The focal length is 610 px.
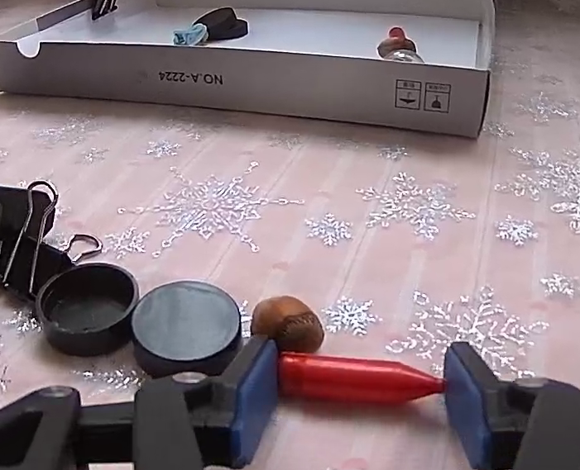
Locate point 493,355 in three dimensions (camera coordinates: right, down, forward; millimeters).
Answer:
(61, 37, 178)

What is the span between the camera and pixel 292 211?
0.805 ft

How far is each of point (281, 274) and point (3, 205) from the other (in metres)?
0.098

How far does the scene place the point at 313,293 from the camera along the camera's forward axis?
0.205 metres

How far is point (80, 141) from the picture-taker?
30.2cm

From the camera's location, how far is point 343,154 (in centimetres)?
28.3

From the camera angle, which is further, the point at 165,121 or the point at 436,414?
the point at 165,121

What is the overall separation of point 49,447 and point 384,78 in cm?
24.9

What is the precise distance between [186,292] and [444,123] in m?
0.164

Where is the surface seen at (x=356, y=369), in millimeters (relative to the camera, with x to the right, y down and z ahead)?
(17, 35, 156)

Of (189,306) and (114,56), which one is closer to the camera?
(189,306)

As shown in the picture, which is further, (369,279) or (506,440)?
(369,279)

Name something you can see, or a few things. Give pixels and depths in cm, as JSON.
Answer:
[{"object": "black lid", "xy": [187, 326], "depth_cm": 17.9}, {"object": "black cap", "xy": [88, 307], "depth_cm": 19.3}, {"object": "black binder clip", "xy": [32, 248], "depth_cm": 19.6}]

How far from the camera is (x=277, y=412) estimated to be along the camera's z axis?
0.537 feet

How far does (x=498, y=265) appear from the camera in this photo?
213 millimetres

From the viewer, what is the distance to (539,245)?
22.0 cm

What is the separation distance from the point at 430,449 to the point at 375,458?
0.58 inches

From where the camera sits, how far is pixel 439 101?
28.6 cm
